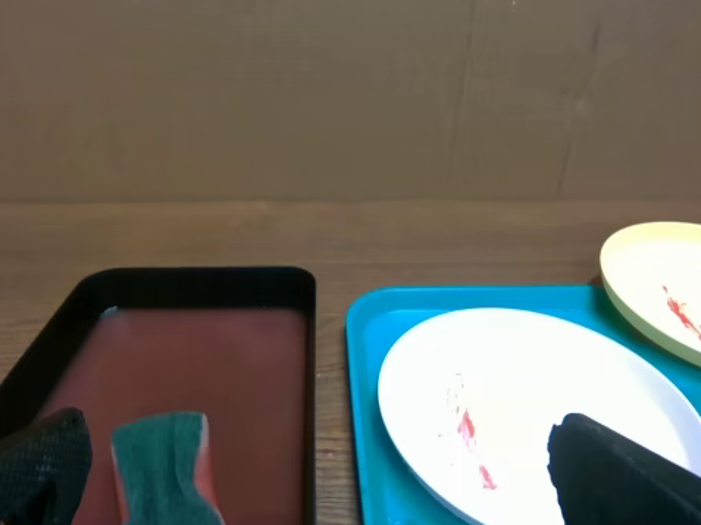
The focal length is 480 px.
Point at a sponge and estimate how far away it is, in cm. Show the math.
Location: (162, 443)
Edges: (117, 482), (210, 469)
Span in pixels = sqrt((210 - 117)^2 + (482 - 469)^2) = 94 px
Actual span ≈ 4.5 cm
Depth = focal length * actual span / span in pixels = 480 * 4.5 / 94 = 23.0 cm
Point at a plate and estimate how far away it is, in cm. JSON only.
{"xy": [491, 369], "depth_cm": 33.0}
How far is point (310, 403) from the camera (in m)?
0.30
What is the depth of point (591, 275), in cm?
44.5
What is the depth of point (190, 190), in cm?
60.1
